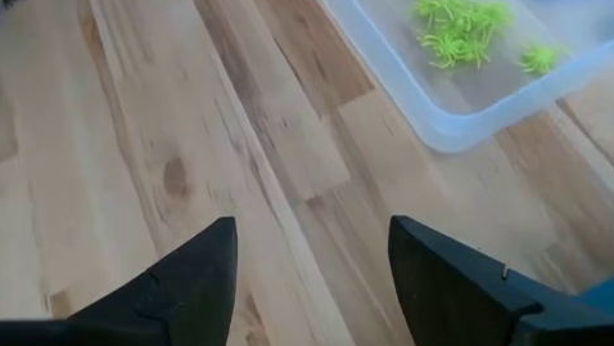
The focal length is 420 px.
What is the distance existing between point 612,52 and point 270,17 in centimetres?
22.2

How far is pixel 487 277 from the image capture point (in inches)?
2.92

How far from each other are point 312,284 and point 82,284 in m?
0.157

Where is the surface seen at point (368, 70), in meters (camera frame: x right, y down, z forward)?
(0.042, -0.072, 0.295)

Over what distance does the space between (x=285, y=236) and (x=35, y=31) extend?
0.315m

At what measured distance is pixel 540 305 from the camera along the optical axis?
65 millimetres

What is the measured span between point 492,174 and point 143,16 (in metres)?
0.304

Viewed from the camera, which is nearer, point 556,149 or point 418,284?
point 418,284

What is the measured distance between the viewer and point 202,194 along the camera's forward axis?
0.928 ft

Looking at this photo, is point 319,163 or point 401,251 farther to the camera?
point 319,163

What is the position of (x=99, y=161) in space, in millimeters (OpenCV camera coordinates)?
(-158, -9, 307)

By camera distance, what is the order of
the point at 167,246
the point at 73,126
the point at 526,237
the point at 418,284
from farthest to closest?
the point at 73,126 > the point at 167,246 > the point at 526,237 > the point at 418,284

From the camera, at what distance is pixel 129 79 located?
1.084ft

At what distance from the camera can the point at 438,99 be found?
0.911 ft

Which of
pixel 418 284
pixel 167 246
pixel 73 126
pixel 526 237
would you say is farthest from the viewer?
pixel 73 126

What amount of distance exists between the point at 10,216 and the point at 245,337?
0.208m

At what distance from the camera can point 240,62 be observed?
1.038 feet

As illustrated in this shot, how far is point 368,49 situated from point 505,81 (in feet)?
0.297

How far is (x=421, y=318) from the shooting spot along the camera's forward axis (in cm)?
9.0

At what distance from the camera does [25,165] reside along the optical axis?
31.8 cm

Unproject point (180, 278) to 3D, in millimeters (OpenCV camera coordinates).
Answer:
(-21, 18, 69)

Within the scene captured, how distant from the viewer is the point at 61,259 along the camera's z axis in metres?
0.284
